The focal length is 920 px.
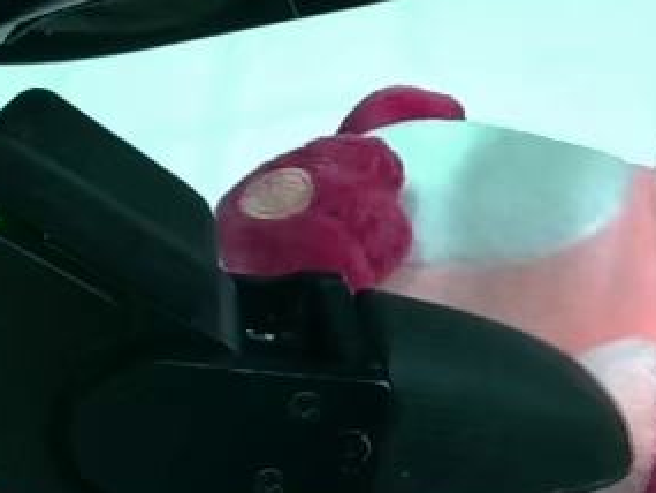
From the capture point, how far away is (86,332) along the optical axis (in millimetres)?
87

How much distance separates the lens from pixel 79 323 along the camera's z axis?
0.086 meters

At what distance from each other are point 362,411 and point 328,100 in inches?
11.97

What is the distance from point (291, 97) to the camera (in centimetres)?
39.7

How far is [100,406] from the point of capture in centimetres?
8.9

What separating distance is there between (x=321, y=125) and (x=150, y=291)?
0.958 ft

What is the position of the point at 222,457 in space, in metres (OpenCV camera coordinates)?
(-0.010, 0.021, 0.094)

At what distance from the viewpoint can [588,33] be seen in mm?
391

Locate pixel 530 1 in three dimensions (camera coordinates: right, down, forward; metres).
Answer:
(0.097, -0.118, 0.425)

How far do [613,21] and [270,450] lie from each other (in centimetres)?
34.9

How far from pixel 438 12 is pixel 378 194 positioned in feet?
0.925

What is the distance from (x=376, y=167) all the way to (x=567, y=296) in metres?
0.044

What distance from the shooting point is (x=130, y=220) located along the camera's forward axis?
0.092m

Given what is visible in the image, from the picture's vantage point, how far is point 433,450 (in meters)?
0.100

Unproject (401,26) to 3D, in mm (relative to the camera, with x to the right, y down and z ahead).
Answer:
(35, -105, 427)

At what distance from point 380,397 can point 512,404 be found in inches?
0.69

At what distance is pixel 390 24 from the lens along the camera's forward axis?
1.413 feet

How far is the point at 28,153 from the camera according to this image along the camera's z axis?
0.288 ft
